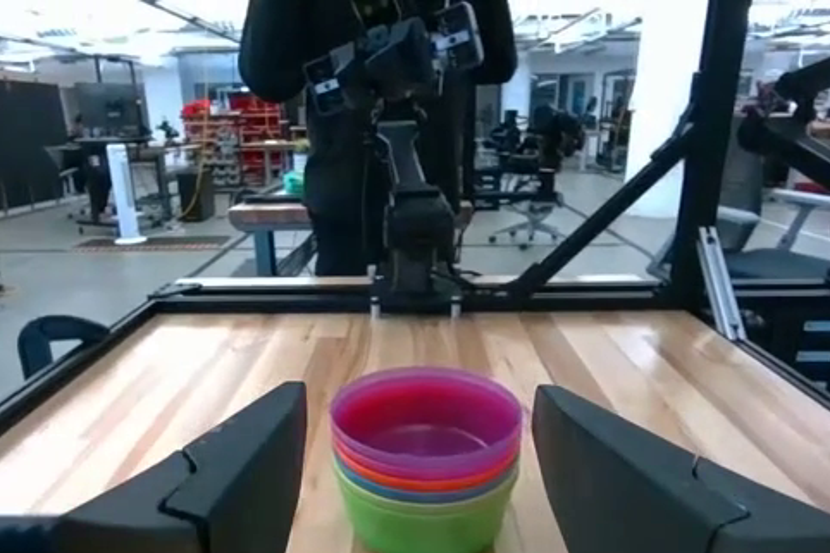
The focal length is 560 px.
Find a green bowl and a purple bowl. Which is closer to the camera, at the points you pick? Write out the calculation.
Green bowl: at (422, 534), depth ~ 31.6 cm
Purple bowl: at (427, 421), depth ~ 39.8 cm
Compare the depths: 31.6 < 39.8
Closer: green bowl
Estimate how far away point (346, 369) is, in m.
0.596
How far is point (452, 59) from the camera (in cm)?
55.1
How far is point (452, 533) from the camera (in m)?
0.316
